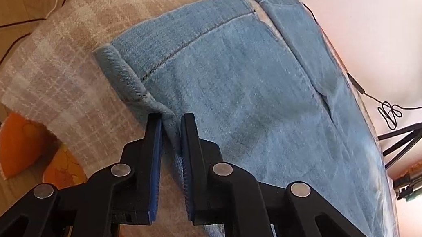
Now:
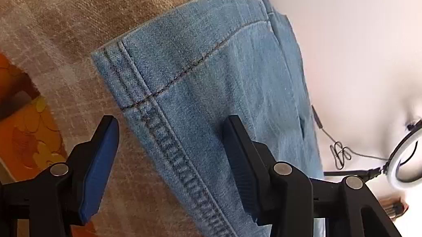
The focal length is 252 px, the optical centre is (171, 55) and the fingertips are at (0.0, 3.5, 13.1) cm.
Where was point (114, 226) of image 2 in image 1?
[137, 234]
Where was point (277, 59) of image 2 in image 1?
[270, 46]
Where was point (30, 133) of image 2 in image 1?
[65, 170]
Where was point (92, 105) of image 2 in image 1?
[91, 137]
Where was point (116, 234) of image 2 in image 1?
out of view
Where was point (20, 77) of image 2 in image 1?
[44, 126]
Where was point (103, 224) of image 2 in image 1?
[129, 234]
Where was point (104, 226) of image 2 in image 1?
[131, 236]
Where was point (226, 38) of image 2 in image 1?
[176, 51]
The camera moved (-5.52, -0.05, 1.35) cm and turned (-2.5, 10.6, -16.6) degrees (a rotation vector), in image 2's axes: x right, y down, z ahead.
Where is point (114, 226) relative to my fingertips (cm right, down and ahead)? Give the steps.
In image 1: (137, 234)
Lens distortion: too large to triangulate
Depth: about 14.1 cm
Right of the camera: about -3.9 cm
Down from the camera: about 11.7 cm
From the fingertips = (right, down, depth) - fingertips = (-3.9, 11.7, 14.1) - (0.0, 3.5, 13.1) = (-3.9, 8.2, 1.0) cm
Would the fingertips close on that exact spot? no
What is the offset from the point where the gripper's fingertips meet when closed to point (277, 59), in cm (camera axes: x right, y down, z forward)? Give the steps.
In image 1: (270, 46)
Lens distortion: small
Corrected for the turn = (270, 46) rotated by (2.5, -10.6, 16.6) degrees = (220, 57)
Disparity in x = 220 - 277 = -57 px
Pixels from centre = 220 - 171 = 49 px
Depth = (focal length * move right - pixels from centre * move ahead) / disparity = (252 * (-5.52) - 49 * 1.35) / (-57) = (-1391.04 - 66.15) / (-57) = -1457.19 / (-57) = 25.6 cm
Right of the camera: about 11.5 cm
Down from the camera: about 0.4 cm
From the fingertips = (right, down, depth) - fingertips = (11.5, 0.4, 25.6) - (0.0, 3.5, 13.1) = (11.5, -3.1, 12.5) cm
Would the fingertips close on that exact spot? no
